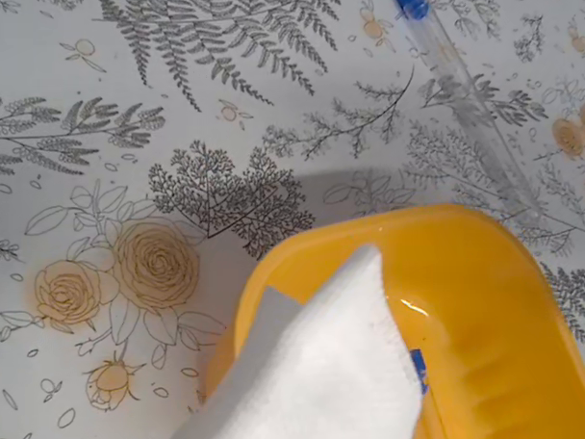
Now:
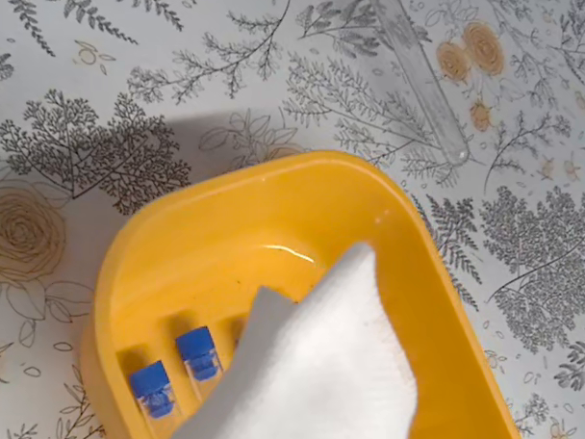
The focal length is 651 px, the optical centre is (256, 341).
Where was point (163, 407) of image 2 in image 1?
out of view
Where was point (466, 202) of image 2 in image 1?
[580, 273]
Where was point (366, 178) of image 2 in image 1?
[483, 235]
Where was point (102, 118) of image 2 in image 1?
[238, 168]
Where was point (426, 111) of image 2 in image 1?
[541, 182]
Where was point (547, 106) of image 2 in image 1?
out of view
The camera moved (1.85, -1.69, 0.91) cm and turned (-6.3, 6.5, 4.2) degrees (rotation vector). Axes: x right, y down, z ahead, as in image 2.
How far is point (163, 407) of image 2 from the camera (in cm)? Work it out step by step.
Match in image 1: out of view, so can't triangulate
Depth ≈ 26.6 cm
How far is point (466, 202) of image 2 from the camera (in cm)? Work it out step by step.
Match in image 1: (580, 273)
Lens distortion: small, but non-square pixels can throw off triangulation
Depth ≈ 41.2 cm
